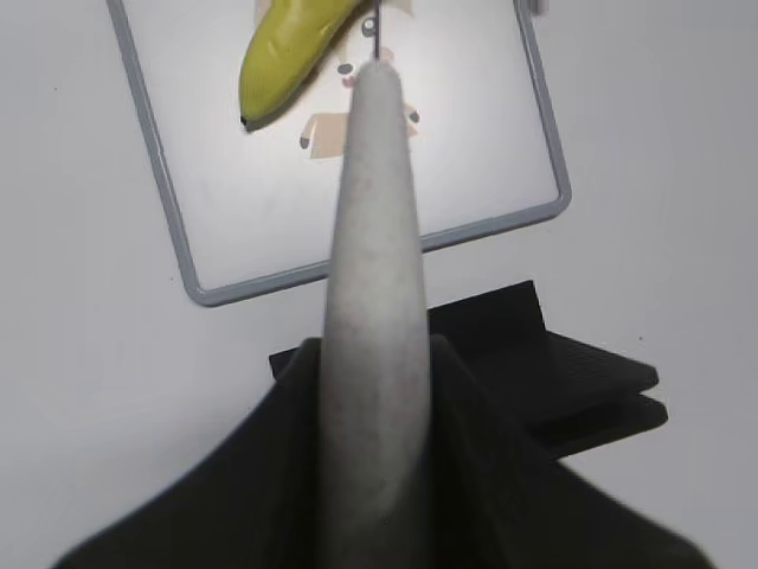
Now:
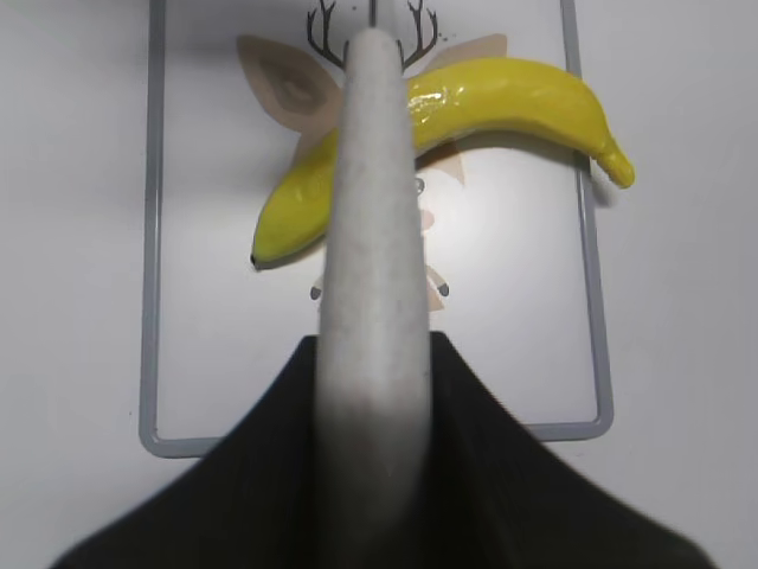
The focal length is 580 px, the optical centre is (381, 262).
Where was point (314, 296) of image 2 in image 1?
[304, 145]
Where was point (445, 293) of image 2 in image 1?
[416, 120]
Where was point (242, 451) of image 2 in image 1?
on the gripper
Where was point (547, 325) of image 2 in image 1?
[507, 129]
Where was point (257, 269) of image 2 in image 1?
[248, 130]
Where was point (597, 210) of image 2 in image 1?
[534, 19]
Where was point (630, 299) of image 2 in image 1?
[573, 93]
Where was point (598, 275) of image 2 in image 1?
[543, 77]
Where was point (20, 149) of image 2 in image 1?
out of view
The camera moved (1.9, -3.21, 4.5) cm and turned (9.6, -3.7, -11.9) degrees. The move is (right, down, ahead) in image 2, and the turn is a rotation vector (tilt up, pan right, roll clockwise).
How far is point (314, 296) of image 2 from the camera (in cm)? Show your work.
Same point in image 1: (304, 145)
Lens distortion: small
With the camera's turn undone = (304, 145) rotated by (-9.6, 3.7, 11.9) degrees = (358, 234)
Disparity in y = 234 - 296 = -62 px
Pixels from centre = 234 - 262 = -28 px
Depth = (focal length * move down - pixels from centre * move ahead) / disparity = (580 * (-3.21) - (-28) * 4.5) / (-62) = (-1861.8 - (-126)) / (-62) = -1735.8 / (-62) = 28.0 cm
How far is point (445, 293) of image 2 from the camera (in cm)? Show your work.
Same point in image 1: (416, 120)
Lens distortion: small
With the camera's turn undone = (416, 120) rotated by (-9.6, 3.7, 11.9) degrees = (470, 232)
Disparity in y = 232 - 293 = -61 px
Pixels from centre = 232 - 262 = -30 px
Depth = (focal length * move down - pixels from centre * move ahead) / disparity = (580 * (-3.21) - (-30) * 4.5) / (-61) = (-1861.8 - (-135)) / (-61) = -1726.8 / (-61) = 28.3 cm
